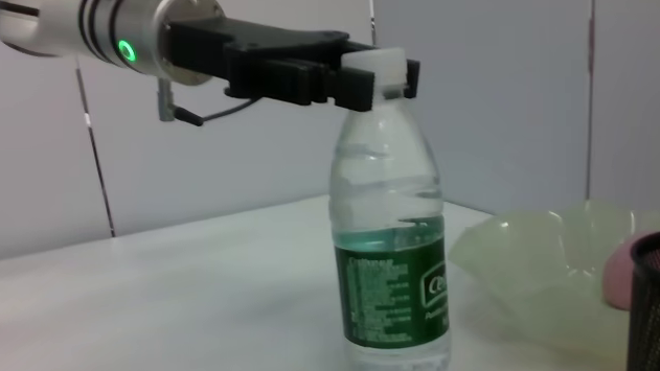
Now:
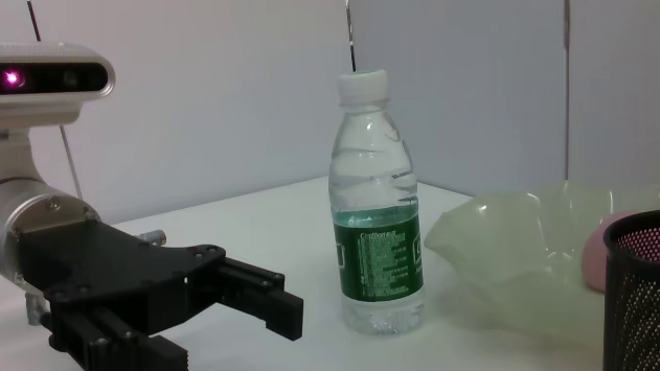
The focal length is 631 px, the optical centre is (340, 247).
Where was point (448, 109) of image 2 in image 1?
[470, 127]
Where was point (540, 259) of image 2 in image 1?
[561, 276]
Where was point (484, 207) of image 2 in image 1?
[506, 224]
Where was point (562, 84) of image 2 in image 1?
[585, 105]
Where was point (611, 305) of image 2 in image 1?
[635, 319]
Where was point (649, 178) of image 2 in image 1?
out of view
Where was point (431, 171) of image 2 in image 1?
[452, 188]
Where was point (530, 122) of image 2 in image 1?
[553, 142]
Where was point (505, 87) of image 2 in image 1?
[529, 107]
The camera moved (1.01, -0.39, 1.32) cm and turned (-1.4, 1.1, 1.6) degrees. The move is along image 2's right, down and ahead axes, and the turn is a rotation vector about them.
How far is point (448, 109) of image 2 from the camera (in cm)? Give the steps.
Match in image 1: (470, 127)
Lens distortion: small
Without the rotation = (470, 127) rotated by (1.4, -1.1, -1.6) degrees = (454, 108)
Parallax in x = 454 - 448 = 6 px, too small to triangulate
Estimated depth ≈ 74.3 cm
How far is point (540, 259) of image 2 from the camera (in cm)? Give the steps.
Match in image 1: (561, 276)
Lens distortion: small
Without the rotation = (561, 276) rotated by (1.4, -1.1, -1.6) degrees = (548, 254)
Parallax in x = 548 - 540 = 8 px, too small to triangulate
Estimated depth ≈ 52.2 cm
